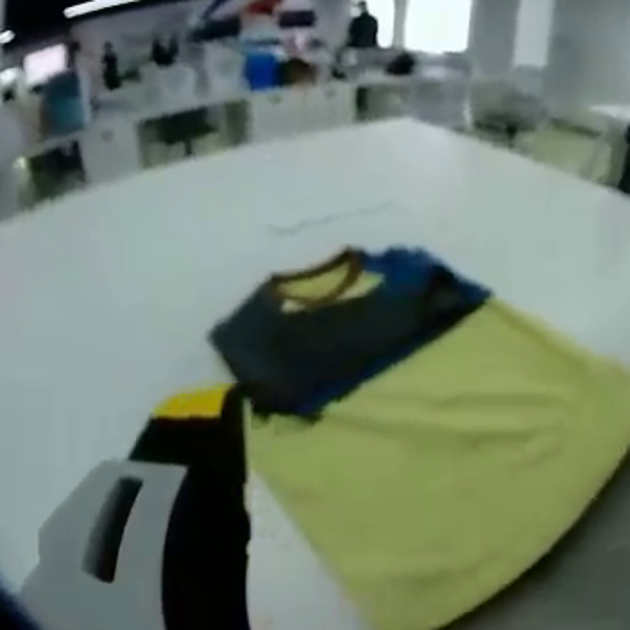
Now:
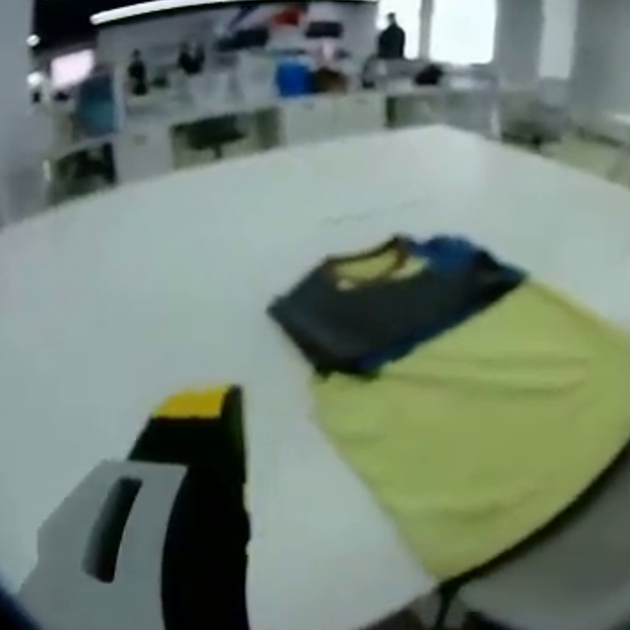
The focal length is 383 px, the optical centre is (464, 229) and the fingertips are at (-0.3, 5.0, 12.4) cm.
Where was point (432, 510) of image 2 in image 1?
[380, 573]
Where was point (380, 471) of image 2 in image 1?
[322, 528]
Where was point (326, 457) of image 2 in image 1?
[266, 509]
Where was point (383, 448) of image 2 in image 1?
[326, 502]
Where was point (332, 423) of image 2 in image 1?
[270, 472]
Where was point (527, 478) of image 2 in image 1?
[485, 538]
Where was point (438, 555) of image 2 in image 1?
[388, 619]
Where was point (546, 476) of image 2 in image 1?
[507, 536]
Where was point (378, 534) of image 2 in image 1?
[322, 595]
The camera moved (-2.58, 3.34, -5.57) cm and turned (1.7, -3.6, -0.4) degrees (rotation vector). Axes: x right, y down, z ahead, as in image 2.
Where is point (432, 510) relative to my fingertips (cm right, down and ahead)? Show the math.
In image 1: (380, 573)
Lens distortion: too large to triangulate
Depth by eye ≈ 23.5 cm
Right of the camera ≈ -2.5 cm
Down from the camera ≈ 21.7 cm
From the fingertips = (right, down, depth) − fingertips = (-2.5, 21.7, 23.5) − (-0.3, 5.0, 12.4) = (-2.2, 16.7, 11.1) cm
Between the fingers? no
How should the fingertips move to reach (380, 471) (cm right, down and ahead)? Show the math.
In image 1: (322, 528)
Lens distortion: too large to triangulate
Depth by eye ≈ 26.6 cm
Right of the camera ≈ -7.0 cm
Down from the camera ≈ 20.1 cm
From the fingertips = (right, down, depth) − fingertips = (-7.0, 20.1, 26.6) − (-0.3, 5.0, 12.4) = (-6.7, 15.1, 14.2) cm
Between the fingers? no
